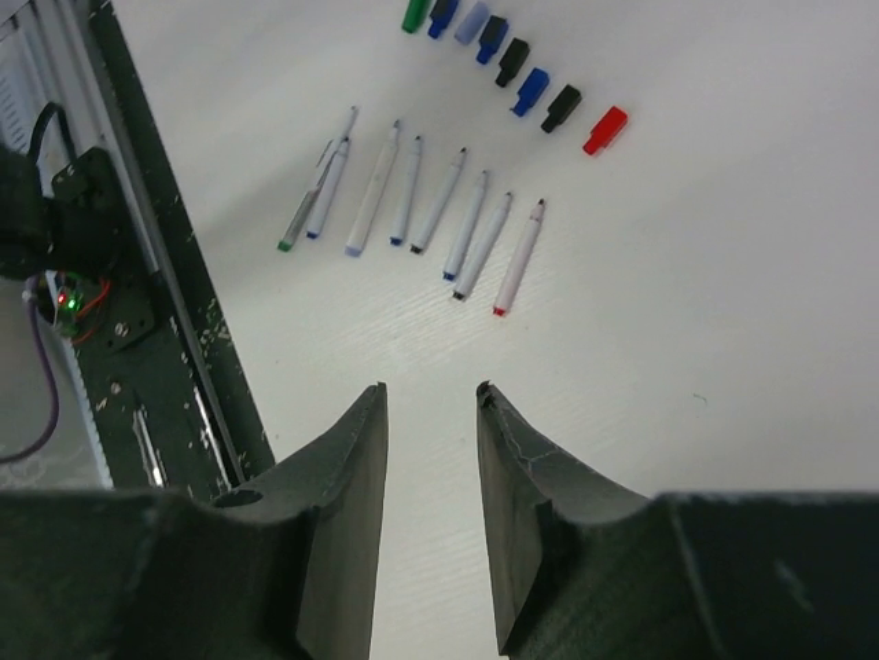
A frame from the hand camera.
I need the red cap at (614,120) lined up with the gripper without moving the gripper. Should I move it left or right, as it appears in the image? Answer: left
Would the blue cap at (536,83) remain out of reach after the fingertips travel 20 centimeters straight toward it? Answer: yes
